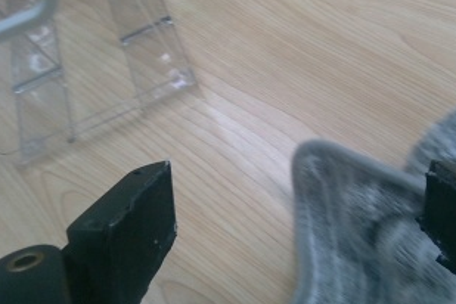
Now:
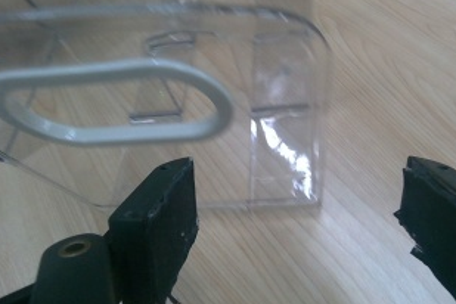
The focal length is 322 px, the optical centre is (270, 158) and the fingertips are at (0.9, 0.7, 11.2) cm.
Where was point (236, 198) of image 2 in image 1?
[121, 100]
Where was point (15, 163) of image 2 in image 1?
out of view
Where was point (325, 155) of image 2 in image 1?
[192, 55]
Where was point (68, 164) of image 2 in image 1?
out of view
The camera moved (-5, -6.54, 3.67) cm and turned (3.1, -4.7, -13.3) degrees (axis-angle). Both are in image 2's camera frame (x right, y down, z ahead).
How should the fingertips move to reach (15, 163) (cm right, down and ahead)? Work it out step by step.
Match in image 1: out of view, so can't triangulate
Depth ≈ 24.5 cm
Right of the camera ≈ -19.7 cm
Down from the camera ≈ 0.3 cm
From the fingertips = (right, down, depth) - fingertips = (-19.7, 0.3, 24.5) - (0.9, 0.7, 11.2) = (-20.6, -0.4, 13.3) cm
If I closed now, would that point be between the fingertips? no
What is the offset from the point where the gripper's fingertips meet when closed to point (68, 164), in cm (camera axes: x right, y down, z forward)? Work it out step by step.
Match in image 1: out of view, so can't triangulate
Depth ≈ 24.0 cm
Right of the camera ≈ -15.2 cm
Down from the camera ≈ 0.4 cm
From the fingertips = (right, down, depth) - fingertips = (-15.2, 0.4, 24.0) - (0.9, 0.7, 11.2) = (-16.1, -0.3, 12.8) cm
If I closed now, would that point be between the fingertips? no
